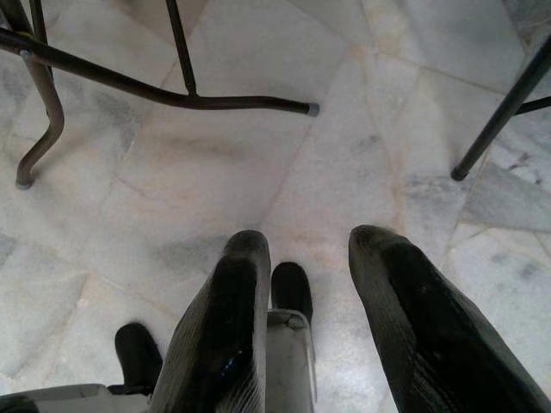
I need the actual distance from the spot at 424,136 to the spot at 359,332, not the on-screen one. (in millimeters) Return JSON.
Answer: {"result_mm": 380}
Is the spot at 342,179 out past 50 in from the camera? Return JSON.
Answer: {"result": false}
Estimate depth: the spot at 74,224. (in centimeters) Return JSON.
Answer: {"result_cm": 70.5}
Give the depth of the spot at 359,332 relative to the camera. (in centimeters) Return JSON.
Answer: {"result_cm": 62.1}
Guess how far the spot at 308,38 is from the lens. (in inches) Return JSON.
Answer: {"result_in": 27.9}
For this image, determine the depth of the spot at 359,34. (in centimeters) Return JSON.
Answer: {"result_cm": 69.9}
